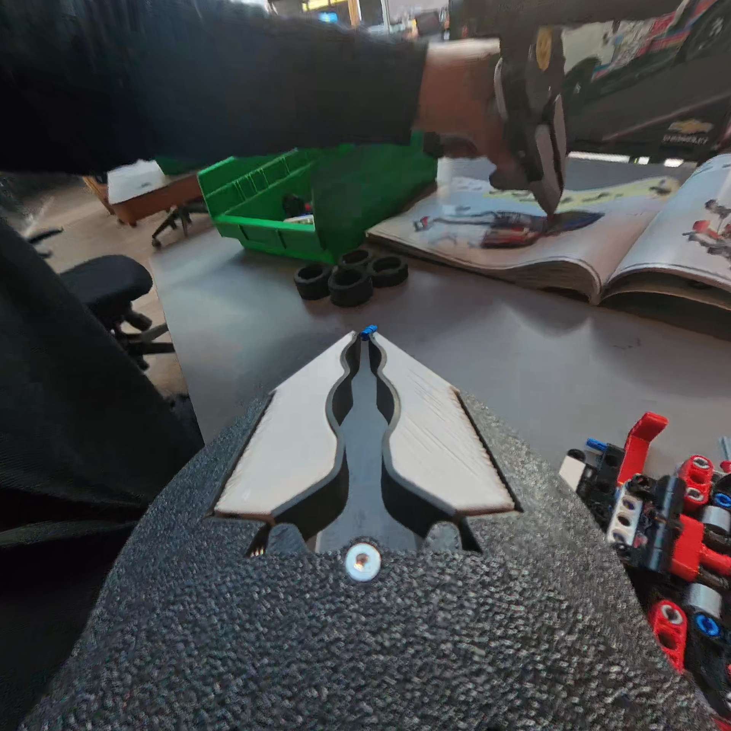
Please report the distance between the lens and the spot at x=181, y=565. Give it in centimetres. 5.4 centimetres
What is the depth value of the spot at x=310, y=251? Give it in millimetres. 349 millimetres
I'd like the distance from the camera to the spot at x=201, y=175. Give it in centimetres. 39.6 centimetres
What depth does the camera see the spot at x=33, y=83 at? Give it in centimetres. 20.4 centimetres
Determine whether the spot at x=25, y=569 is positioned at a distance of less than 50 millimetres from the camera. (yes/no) no
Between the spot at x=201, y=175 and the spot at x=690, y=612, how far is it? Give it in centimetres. 54.4 centimetres
